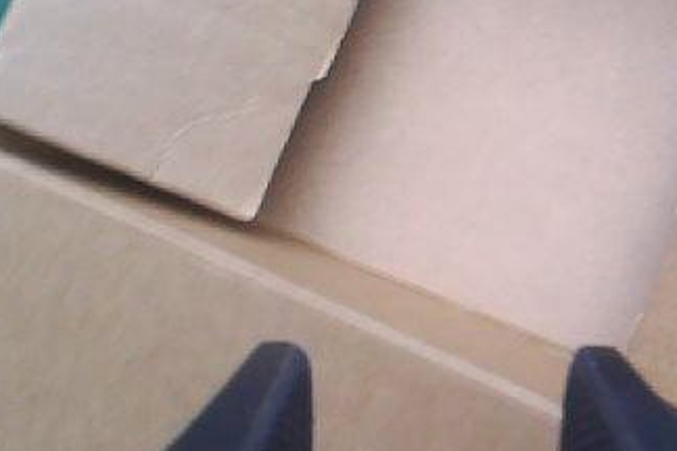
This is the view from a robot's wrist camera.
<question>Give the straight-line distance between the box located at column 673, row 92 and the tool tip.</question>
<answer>about 27 cm</answer>
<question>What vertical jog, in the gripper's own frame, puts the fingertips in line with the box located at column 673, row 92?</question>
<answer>down by 4 cm</answer>
